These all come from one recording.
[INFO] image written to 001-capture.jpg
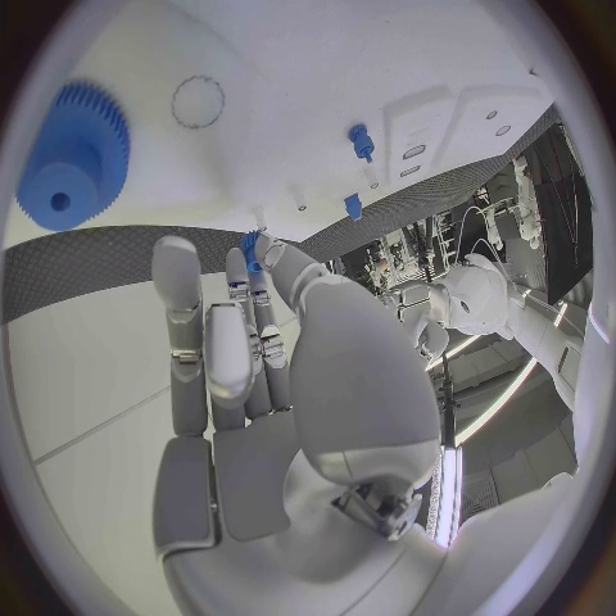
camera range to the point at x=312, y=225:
25.8cm
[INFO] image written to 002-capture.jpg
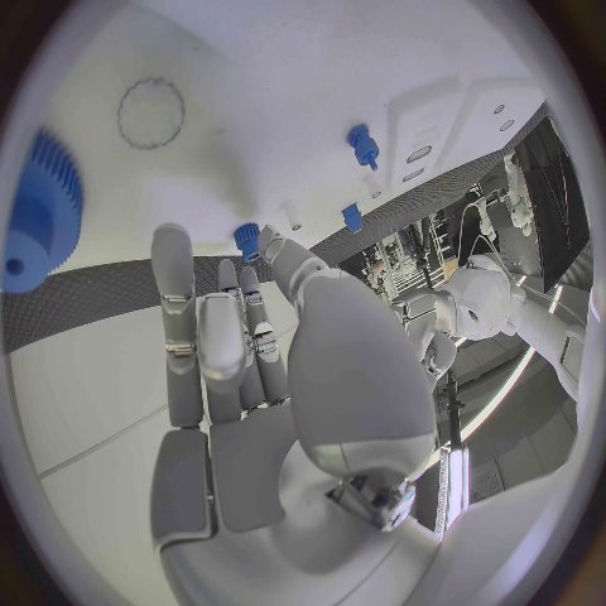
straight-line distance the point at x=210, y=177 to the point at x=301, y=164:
5.3cm
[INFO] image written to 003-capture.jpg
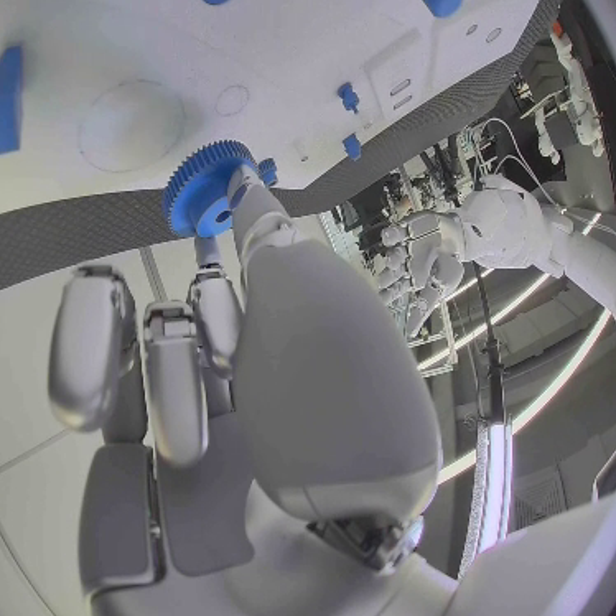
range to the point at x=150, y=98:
7.2cm
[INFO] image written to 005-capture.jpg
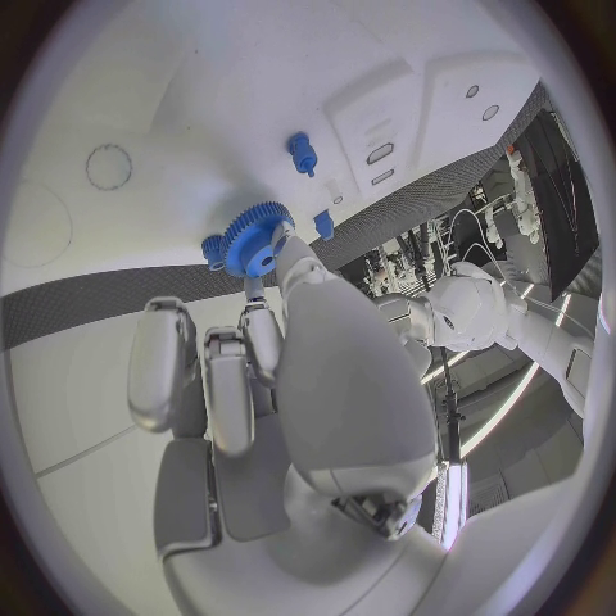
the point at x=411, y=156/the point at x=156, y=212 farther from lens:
The point at x=411, y=156
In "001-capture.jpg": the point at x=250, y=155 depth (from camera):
9.1cm
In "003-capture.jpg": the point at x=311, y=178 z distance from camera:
34.6cm
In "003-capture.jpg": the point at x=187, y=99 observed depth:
8.8cm
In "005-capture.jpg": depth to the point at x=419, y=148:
11.3cm
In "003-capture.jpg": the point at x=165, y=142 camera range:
10.7cm
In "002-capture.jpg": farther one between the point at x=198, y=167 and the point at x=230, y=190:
The point at x=230, y=190
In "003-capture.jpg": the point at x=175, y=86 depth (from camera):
7.5cm
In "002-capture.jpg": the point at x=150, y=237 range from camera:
8.2cm
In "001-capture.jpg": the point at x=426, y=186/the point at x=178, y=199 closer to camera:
The point at x=178, y=199
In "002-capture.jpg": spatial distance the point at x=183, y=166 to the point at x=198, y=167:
0.7cm
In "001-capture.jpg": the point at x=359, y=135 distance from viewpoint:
9.4cm
